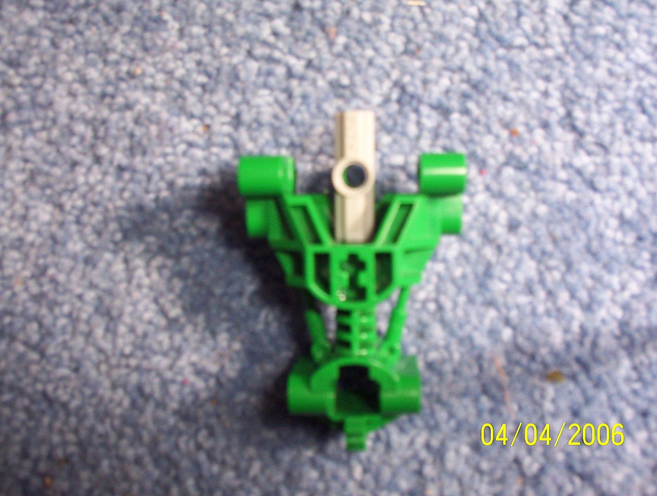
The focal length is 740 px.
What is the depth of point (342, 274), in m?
0.126
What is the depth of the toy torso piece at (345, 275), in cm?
13.8
